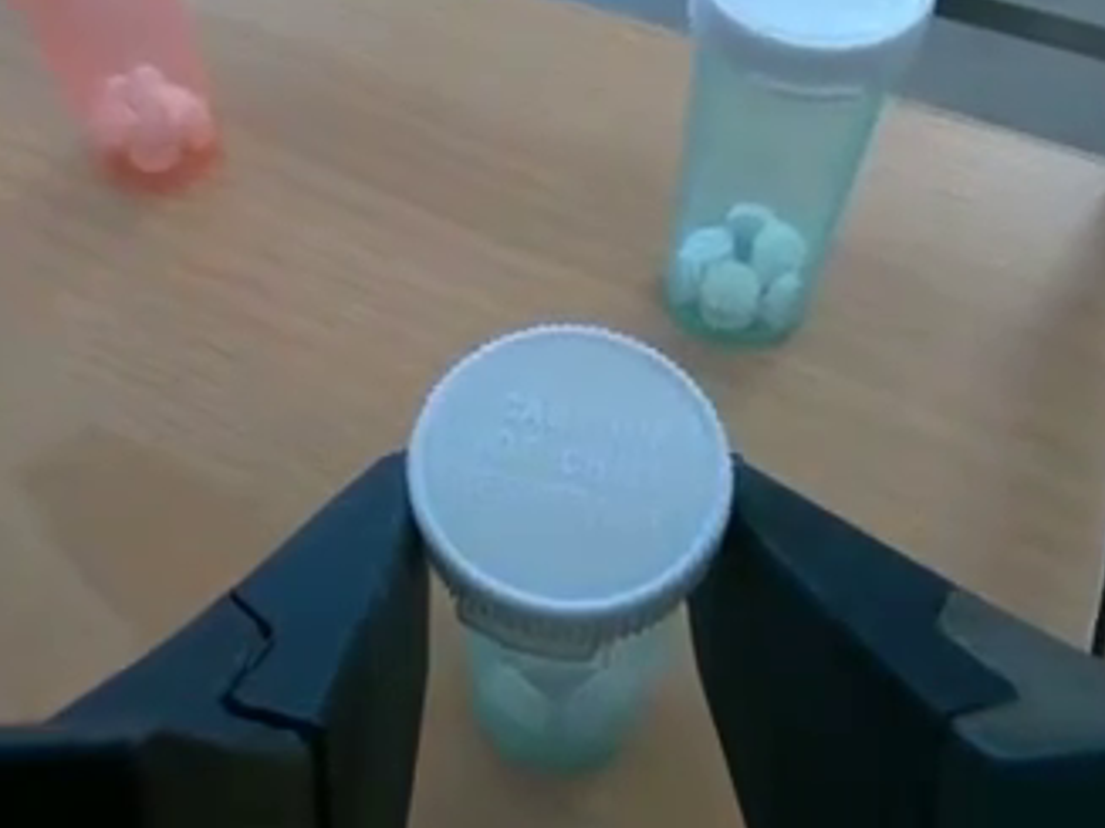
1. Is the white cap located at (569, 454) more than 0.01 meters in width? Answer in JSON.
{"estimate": true}
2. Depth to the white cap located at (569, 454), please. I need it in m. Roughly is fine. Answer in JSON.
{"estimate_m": 0.09}
